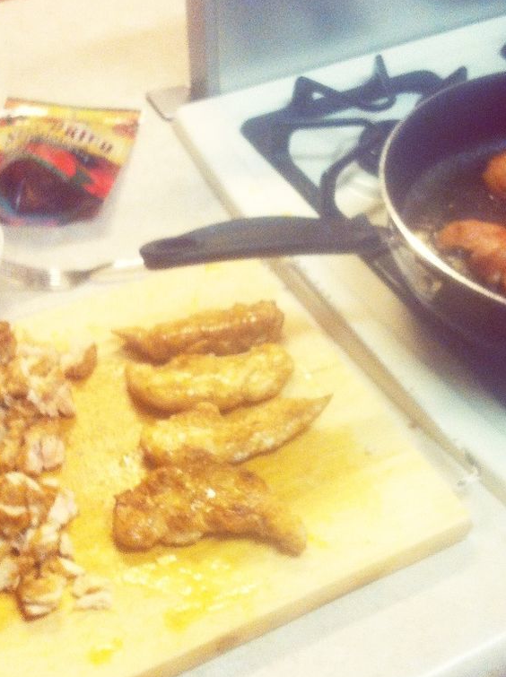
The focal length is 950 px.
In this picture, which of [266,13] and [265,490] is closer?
[265,490]

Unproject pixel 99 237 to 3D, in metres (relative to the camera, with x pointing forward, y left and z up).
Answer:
(0.81, 0.13, 0.09)

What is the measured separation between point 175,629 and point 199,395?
17 centimetres

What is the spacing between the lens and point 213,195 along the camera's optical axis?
0.85 metres

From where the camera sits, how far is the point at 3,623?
534 mm

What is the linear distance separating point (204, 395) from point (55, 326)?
0.13 m

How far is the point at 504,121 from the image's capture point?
85 cm

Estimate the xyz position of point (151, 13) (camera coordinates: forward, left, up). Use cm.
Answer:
(110, 12, 38)

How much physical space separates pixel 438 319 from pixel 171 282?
209mm

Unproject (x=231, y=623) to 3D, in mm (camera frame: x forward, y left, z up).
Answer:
(531, 12, -159)

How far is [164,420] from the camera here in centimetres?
63

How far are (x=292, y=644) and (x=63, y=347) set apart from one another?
0.89ft

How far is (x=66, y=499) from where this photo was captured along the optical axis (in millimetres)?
581

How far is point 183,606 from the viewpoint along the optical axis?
54 cm

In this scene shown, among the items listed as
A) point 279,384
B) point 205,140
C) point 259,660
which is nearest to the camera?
point 259,660

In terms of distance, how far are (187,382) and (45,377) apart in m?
0.10

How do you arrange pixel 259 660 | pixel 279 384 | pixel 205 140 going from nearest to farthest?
pixel 259 660 < pixel 279 384 < pixel 205 140

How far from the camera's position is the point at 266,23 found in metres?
0.93

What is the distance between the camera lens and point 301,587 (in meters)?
0.55

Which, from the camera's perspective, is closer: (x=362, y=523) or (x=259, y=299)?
(x=362, y=523)

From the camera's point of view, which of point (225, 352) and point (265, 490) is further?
point (225, 352)

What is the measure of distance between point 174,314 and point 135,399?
0.28 ft

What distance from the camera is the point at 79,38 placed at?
1.05 m
